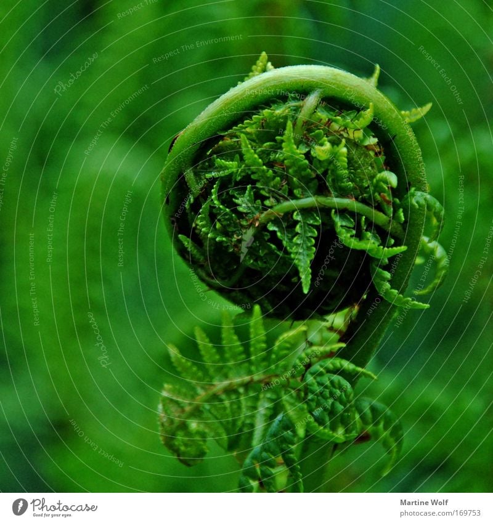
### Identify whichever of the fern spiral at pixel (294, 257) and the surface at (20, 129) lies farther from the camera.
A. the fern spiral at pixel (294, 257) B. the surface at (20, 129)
B

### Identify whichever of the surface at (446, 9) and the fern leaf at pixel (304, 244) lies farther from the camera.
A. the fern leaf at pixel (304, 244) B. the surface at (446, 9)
B

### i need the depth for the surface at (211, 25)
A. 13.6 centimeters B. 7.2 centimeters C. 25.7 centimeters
C

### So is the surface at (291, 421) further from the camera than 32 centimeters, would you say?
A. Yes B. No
B

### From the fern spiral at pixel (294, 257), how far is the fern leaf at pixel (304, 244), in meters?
0.003 meters

